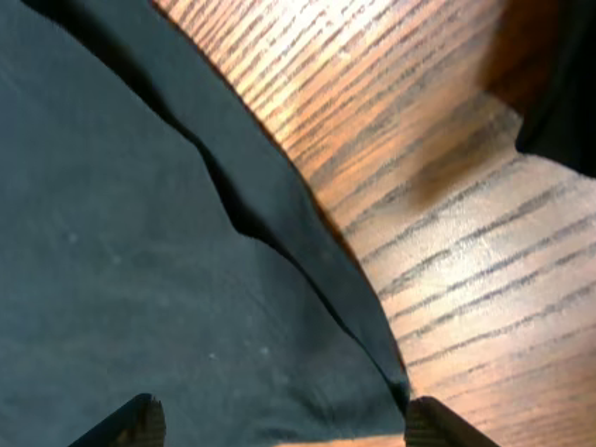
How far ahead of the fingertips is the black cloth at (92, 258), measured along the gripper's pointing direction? 7.2cm.
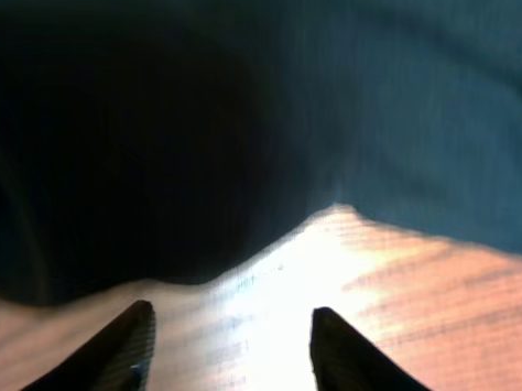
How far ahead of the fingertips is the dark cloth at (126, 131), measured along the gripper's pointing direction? 4.4cm.
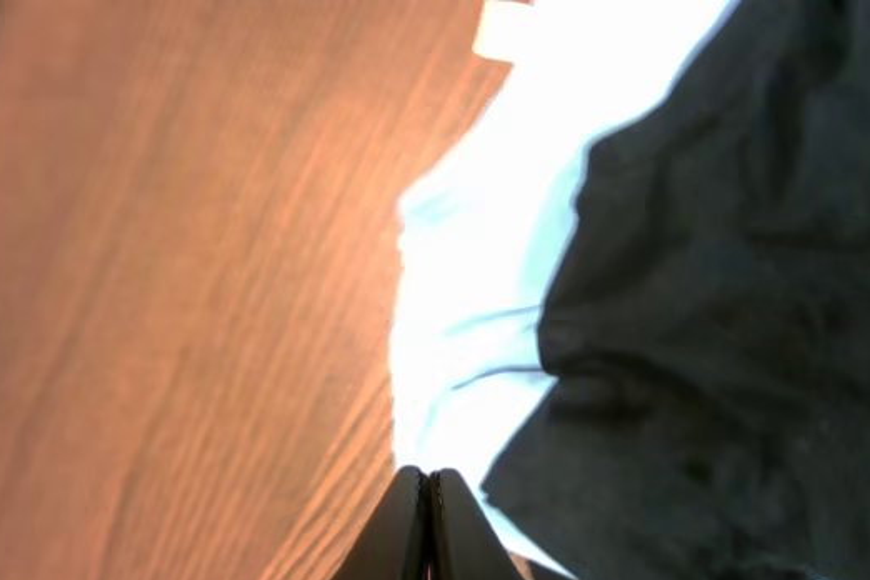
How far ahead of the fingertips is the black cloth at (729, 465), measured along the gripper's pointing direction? 11.7cm.
